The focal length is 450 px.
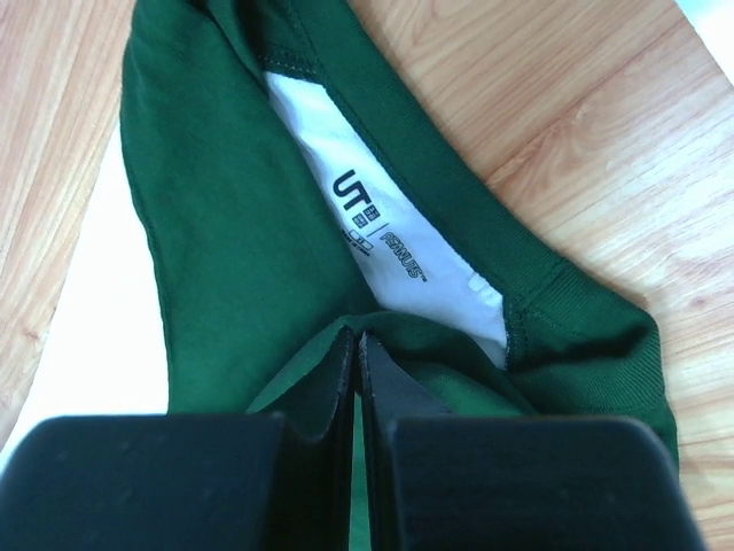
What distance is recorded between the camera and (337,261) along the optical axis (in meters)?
0.173

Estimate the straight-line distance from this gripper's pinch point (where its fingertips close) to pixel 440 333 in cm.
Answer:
3.2

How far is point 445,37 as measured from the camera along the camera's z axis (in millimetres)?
129

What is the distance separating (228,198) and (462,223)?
9.3 centimetres

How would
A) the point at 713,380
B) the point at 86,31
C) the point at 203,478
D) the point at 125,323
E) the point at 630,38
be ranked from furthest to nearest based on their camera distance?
the point at 125,323 > the point at 86,31 > the point at 713,380 > the point at 630,38 > the point at 203,478

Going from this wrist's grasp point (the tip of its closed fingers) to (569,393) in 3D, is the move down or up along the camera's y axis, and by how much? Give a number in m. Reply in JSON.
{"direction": "down", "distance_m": 0.021}

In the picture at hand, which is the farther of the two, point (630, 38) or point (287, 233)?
point (287, 233)

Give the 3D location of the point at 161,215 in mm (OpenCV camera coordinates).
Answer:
(-86, -25, 188)

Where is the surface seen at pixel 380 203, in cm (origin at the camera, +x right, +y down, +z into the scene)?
(0.7, -2.5, 15.9)

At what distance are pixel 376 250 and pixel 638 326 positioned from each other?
9.1 centimetres

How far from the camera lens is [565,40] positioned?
11.8 cm

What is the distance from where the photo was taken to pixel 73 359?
0.316m

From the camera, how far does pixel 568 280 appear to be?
0.142 metres

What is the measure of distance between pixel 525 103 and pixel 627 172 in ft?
0.116

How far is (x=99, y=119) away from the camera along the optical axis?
0.658ft

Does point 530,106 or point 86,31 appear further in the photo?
point 86,31

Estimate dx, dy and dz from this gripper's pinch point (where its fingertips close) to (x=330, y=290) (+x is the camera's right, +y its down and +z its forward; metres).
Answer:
(-0.011, -0.013, 0.031)

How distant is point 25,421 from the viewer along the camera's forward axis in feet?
1.348

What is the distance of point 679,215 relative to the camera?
0.126 meters

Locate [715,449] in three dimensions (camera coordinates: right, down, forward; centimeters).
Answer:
(12.3, 6.1, 15.3)

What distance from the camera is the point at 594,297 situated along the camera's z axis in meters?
0.141

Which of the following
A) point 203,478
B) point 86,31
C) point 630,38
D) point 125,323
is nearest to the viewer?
point 203,478

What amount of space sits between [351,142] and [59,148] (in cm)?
16.4

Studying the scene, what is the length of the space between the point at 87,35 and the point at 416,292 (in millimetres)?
172

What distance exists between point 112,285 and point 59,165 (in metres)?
0.069

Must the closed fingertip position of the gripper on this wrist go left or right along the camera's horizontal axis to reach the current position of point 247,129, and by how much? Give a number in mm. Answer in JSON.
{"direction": "left", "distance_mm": 40}

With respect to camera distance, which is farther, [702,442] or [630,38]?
[702,442]
